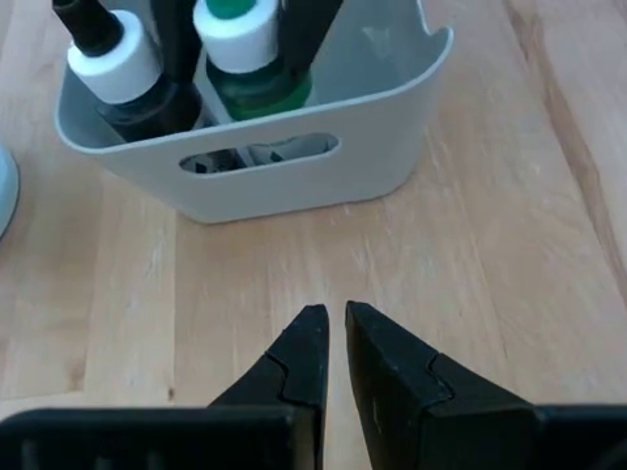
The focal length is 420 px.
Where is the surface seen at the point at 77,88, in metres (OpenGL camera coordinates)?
(-0.085, 0.053, -0.148)

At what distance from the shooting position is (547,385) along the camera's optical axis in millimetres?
154

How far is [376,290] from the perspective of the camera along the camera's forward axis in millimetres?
178

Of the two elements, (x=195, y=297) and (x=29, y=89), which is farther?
(x=29, y=89)

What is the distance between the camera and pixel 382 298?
0.176m

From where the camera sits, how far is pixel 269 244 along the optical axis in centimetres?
19.5

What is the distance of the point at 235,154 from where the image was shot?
15.3 cm

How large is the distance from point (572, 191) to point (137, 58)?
17.2 centimetres

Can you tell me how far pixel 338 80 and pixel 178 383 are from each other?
0.545ft

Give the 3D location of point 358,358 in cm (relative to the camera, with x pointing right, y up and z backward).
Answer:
(1.0, -2.7, -9.3)

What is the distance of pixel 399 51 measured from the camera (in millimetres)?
208

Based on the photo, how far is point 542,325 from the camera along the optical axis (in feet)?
0.531

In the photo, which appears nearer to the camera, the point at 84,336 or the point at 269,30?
the point at 269,30

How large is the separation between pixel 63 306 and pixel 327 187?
0.471 feet

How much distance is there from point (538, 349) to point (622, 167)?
85 mm

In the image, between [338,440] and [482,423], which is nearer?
[482,423]

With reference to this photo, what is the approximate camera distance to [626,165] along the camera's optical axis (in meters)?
0.179

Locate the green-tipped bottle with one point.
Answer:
(251, 52)
